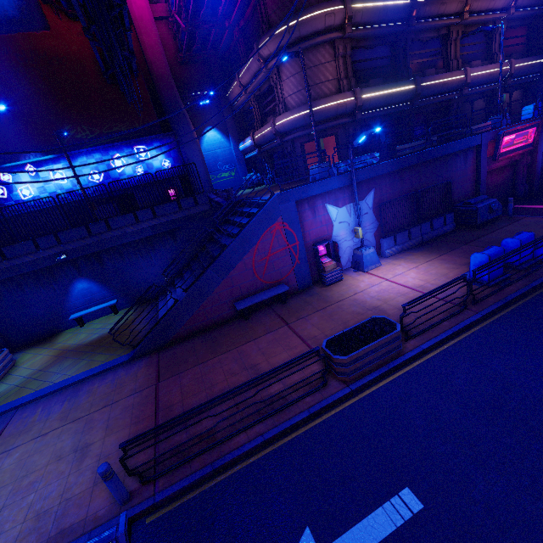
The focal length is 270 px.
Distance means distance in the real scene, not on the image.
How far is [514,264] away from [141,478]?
13781 millimetres

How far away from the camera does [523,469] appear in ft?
15.7

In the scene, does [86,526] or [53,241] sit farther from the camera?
[53,241]

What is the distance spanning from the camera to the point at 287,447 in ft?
20.4

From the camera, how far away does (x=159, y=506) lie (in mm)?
5668

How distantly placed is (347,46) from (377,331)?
18526 millimetres

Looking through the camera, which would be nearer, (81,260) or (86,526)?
(86,526)

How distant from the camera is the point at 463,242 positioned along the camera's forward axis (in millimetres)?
13711

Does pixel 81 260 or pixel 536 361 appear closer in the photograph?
pixel 536 361

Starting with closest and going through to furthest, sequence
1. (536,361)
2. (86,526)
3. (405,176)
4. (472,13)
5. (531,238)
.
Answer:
(86,526)
(536,361)
(531,238)
(405,176)
(472,13)

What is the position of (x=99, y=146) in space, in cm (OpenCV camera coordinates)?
(-1212, -883, 1916)

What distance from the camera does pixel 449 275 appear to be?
11086 mm

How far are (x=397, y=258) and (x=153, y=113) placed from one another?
796 inches

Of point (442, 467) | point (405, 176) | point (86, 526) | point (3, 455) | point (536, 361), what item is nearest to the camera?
point (442, 467)

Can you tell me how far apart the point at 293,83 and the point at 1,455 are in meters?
22.8

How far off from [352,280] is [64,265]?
15.2 m

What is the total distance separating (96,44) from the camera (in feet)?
46.8

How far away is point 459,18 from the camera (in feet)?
63.0

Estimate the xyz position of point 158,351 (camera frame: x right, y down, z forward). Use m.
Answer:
(-4.62, 3.27, 11.09)

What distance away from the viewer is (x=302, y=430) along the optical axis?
6.50m

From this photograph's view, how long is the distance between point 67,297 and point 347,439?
52.9 feet

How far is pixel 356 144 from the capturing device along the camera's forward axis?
11.1m

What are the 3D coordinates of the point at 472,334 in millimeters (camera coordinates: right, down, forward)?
(5936, 1870, 8031)
